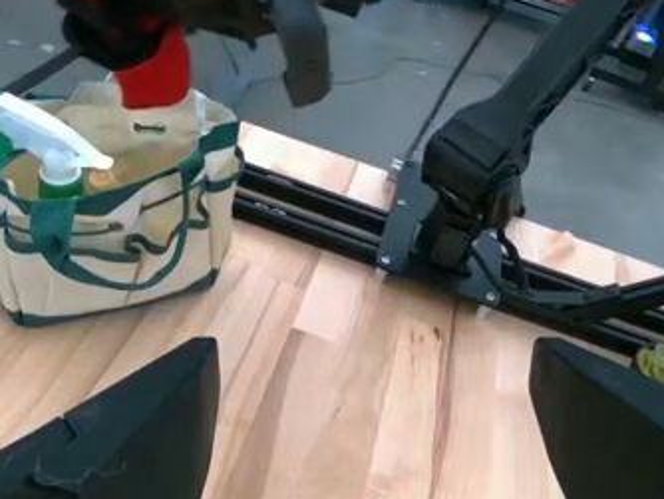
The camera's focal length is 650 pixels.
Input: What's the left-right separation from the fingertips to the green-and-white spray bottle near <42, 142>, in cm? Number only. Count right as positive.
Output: -19.5
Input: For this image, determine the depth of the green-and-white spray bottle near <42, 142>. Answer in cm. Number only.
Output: 42.1
